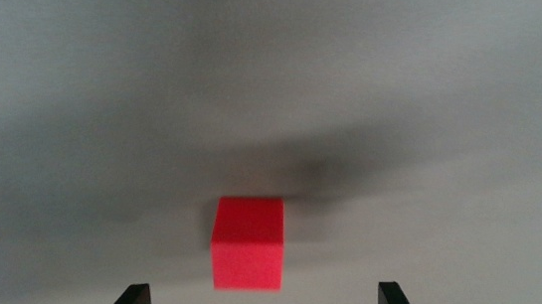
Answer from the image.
Width-wise, the red cube comes in at 4 centimeters.
